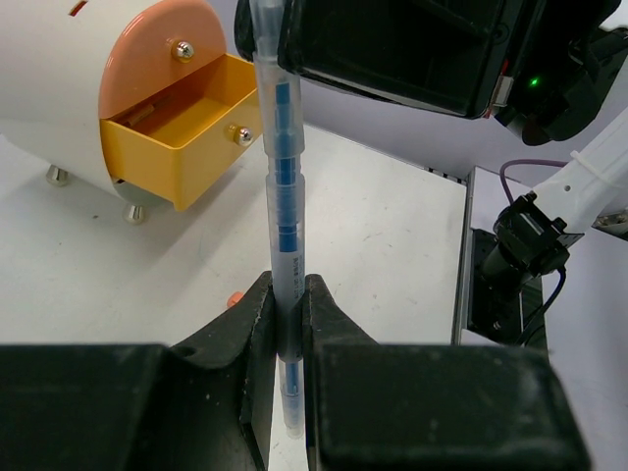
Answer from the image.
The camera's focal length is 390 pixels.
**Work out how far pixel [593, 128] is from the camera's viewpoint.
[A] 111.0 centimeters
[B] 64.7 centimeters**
B

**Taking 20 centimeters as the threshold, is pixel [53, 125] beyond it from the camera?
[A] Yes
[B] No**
A

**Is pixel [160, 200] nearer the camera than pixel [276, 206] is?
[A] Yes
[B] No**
B

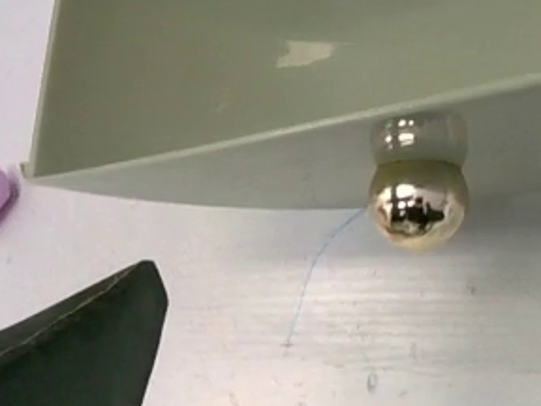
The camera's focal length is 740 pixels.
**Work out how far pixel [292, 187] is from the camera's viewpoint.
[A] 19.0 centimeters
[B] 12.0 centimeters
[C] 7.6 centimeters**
A

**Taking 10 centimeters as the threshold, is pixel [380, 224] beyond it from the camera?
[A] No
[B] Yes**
B

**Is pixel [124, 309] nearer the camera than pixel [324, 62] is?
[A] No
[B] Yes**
B

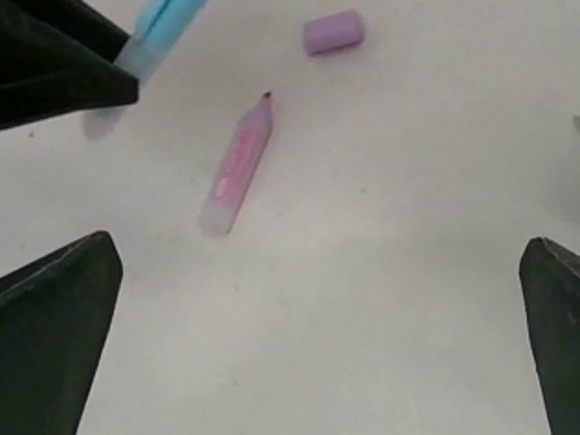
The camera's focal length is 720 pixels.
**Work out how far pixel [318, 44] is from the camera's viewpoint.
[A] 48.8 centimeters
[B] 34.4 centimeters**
A

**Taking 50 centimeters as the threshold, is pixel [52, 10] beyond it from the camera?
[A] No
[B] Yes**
A

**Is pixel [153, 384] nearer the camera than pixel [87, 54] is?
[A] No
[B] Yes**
A

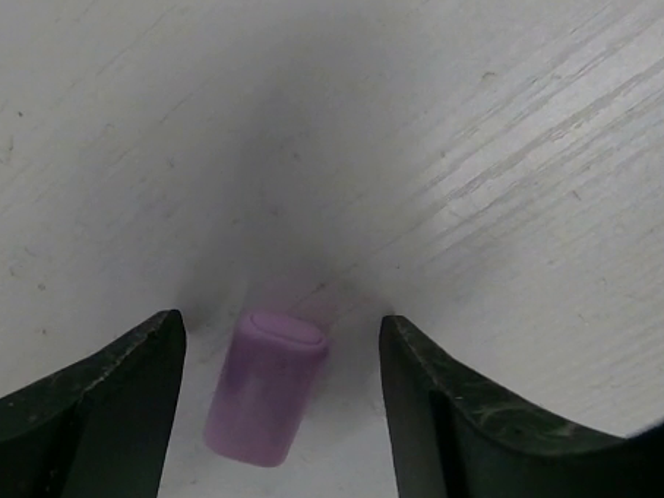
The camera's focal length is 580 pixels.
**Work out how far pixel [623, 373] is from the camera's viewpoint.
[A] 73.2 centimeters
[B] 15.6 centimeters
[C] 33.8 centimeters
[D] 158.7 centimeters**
B

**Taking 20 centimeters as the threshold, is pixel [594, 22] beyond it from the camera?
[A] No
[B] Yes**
A

